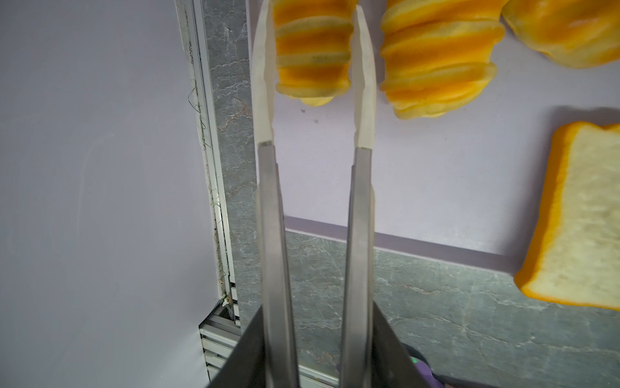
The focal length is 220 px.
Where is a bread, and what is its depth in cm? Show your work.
Location: (569, 272)
Edge pixels: (567, 125), (567, 304)
Size in pixels = 304 - 125 = 179 px
True size: about 11.2 cm
Distance = focal length * true size / size in pixels = 220 * 11.2 / 179 = 13.8 cm
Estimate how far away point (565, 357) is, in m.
0.19
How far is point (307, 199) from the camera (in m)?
0.22
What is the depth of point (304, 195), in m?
0.22
